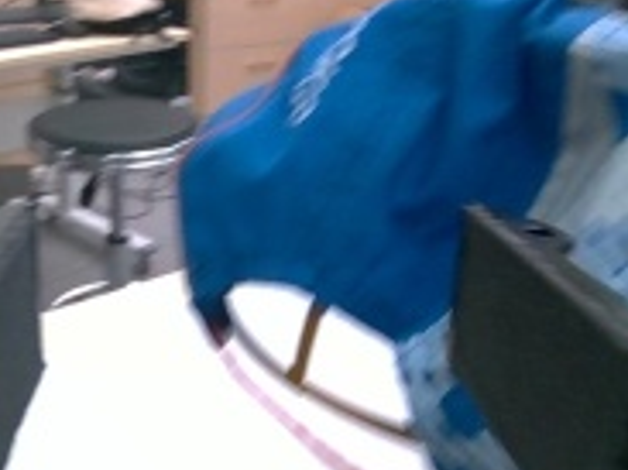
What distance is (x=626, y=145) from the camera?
0.554ft

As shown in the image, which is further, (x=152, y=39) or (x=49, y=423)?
(x=152, y=39)

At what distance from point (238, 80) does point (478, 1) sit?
10.193 ft

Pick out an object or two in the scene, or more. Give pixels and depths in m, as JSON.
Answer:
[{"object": "cap", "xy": [410, 135], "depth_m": 0.183}]

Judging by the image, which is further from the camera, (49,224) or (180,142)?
(49,224)

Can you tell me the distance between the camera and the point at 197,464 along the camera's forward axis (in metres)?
0.411

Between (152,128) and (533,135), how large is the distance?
1159mm

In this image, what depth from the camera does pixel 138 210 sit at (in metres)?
2.342

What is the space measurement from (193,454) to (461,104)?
30.1 centimetres

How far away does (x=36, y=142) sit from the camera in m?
1.218

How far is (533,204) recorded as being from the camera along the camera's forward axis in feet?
0.599

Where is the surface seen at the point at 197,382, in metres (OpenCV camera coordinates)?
(-0.076, 0.096, 0.479)

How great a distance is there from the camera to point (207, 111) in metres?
3.157

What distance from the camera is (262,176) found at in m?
0.194

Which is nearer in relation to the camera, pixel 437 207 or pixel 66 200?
pixel 437 207

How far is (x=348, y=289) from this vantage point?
19.5 centimetres

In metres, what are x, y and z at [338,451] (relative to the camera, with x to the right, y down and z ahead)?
(0.012, 0.124, 0.438)

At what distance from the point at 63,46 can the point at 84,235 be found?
73.2 cm
